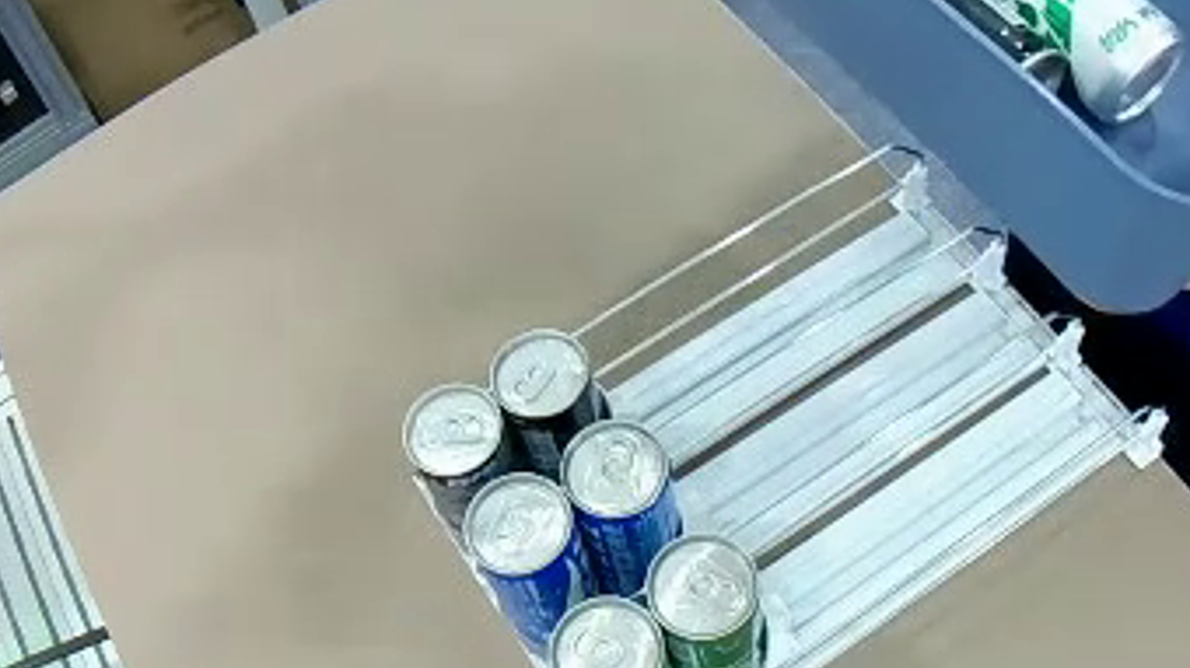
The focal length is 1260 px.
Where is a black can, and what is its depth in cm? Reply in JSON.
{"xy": [551, 396], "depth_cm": 62.7}
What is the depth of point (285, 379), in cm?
77.6
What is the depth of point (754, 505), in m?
0.732
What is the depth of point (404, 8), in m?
0.919
